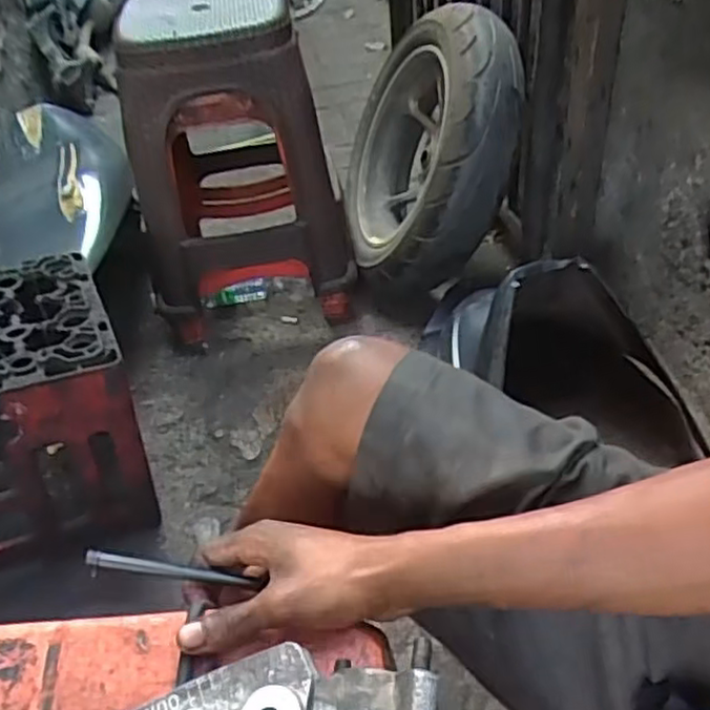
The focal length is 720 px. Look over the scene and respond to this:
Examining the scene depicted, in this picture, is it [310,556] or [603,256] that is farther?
[603,256]

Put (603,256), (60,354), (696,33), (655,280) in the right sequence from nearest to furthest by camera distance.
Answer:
(60,354)
(696,33)
(655,280)
(603,256)

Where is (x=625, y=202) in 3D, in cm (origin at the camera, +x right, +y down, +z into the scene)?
(40.5, -22.8, 109.2)

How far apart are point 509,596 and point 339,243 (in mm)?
993

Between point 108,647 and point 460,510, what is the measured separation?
0.717ft

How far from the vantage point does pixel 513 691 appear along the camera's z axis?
0.469 meters

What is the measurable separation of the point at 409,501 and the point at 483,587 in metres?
0.093

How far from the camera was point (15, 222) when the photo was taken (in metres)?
1.224

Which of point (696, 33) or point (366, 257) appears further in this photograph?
point (366, 257)

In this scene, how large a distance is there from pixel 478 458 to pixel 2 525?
0.668 meters

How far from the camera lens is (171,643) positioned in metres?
0.388

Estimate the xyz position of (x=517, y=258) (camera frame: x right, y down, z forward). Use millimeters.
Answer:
(342, -201, 1528)

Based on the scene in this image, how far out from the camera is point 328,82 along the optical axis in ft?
7.225

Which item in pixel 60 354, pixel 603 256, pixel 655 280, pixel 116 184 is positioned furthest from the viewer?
pixel 116 184

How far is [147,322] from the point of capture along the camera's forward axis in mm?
1452

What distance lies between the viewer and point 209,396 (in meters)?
1.251

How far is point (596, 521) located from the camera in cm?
37.6

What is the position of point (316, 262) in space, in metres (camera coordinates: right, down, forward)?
(-0.070, -0.169, 1.325)

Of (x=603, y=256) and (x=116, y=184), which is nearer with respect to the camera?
(x=603, y=256)

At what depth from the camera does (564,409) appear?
3.379 ft

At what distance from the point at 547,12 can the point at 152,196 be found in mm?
682

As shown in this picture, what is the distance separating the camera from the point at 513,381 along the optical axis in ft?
3.386

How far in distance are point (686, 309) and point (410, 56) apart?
659 mm
